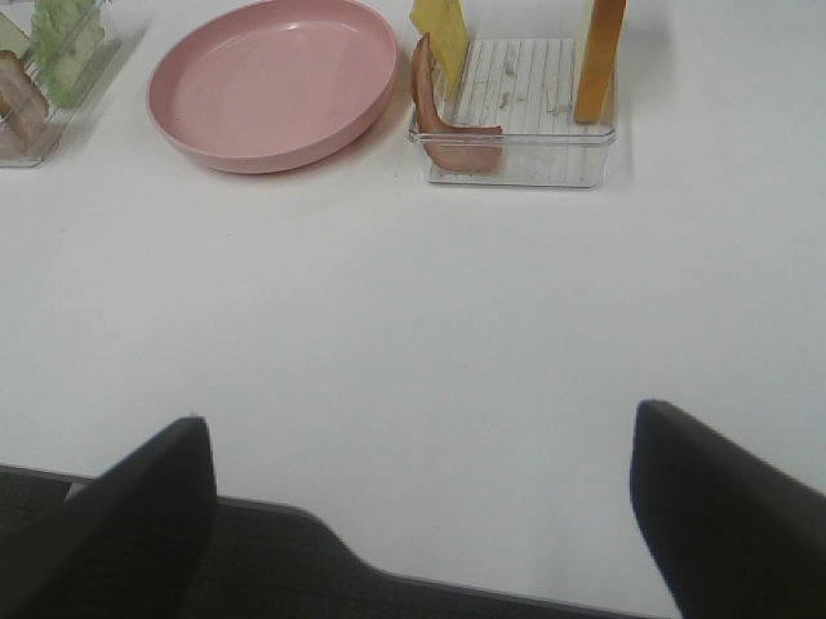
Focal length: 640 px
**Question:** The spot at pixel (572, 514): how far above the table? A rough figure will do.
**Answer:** The spot at pixel (572, 514) is 0 centimeters above the table.

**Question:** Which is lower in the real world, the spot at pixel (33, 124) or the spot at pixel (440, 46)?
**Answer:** Of the spot at pixel (33, 124) and the spot at pixel (440, 46), the spot at pixel (33, 124) is lower.

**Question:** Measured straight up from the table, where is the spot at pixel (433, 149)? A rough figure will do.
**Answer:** Relative to the table, the height of the spot at pixel (433, 149) is 3 centimeters.

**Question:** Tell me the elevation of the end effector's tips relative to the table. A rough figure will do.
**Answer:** To bring its tips level with the table, the hand must descend 22 centimeters.

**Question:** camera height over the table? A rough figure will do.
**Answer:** The lens's height over the table is 33 centimeters.

